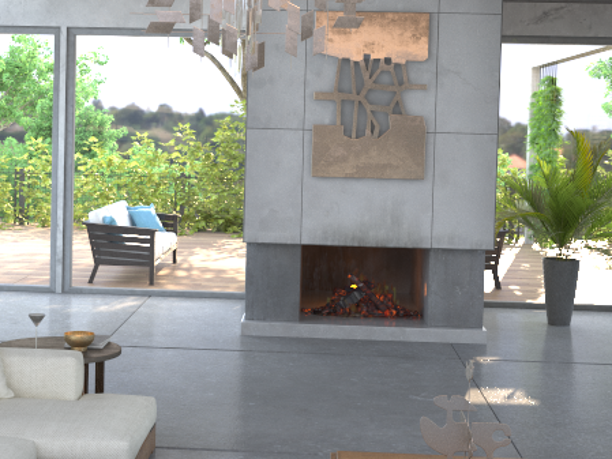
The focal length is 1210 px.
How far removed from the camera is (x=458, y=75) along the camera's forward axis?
9829 mm

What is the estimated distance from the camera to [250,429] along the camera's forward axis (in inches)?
273

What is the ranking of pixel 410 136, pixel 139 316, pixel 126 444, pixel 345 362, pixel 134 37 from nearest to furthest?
pixel 126 444, pixel 345 362, pixel 410 136, pixel 139 316, pixel 134 37

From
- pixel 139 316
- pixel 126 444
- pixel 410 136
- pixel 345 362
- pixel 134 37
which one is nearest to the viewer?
pixel 126 444

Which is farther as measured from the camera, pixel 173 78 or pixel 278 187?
pixel 173 78

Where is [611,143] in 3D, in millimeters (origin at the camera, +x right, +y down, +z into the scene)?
(2978, -845, 12005)

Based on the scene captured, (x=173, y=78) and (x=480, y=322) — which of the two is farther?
(x=173, y=78)

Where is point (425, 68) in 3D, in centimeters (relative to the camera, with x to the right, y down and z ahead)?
(97, -131, 983)

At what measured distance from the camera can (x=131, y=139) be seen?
1204 centimetres

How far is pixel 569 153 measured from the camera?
12.0 metres

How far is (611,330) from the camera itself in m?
10.9

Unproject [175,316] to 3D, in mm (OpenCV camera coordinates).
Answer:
(-1179, 783, 10861)

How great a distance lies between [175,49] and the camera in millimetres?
11959

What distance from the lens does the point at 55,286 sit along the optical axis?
1213cm

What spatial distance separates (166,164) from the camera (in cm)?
1206

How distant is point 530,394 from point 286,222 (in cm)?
268

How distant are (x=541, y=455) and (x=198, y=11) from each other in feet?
11.3

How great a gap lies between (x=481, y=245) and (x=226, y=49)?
19.3 feet

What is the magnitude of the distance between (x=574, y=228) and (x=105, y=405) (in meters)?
6.18

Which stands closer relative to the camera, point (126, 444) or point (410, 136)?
point (126, 444)

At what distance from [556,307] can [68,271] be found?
4.77 meters

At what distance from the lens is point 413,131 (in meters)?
9.83

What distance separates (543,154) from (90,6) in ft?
15.5
